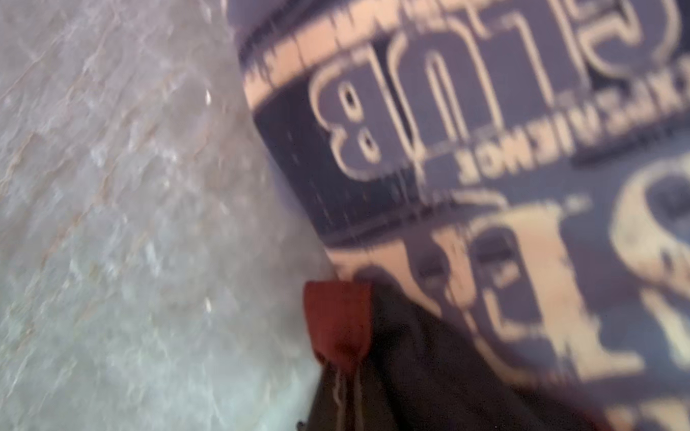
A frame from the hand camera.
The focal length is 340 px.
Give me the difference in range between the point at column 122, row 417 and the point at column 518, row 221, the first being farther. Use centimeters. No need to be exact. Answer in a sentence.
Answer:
The point at column 122, row 417 sits deeper in the scene than the point at column 518, row 221, by 6 cm.
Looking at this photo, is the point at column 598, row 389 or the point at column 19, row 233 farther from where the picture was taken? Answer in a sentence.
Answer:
Between the point at column 598, row 389 and the point at column 19, row 233, the more distant from the lens is the point at column 19, row 233.
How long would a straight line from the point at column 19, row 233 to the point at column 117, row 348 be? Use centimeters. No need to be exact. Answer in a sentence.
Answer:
The estimated distance from the point at column 117, row 348 to the point at column 19, row 233 is 6 cm.
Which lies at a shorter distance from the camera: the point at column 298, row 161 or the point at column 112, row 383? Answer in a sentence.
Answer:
Of the point at column 298, row 161 and the point at column 112, row 383, nearest the camera position is the point at column 298, row 161.
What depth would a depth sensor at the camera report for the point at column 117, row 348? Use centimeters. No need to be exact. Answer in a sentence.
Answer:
The point at column 117, row 348 has a depth from the camera of 12 cm.
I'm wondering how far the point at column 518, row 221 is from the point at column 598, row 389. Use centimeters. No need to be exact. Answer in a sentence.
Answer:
The distance from the point at column 598, row 389 to the point at column 518, row 221 is 4 cm.
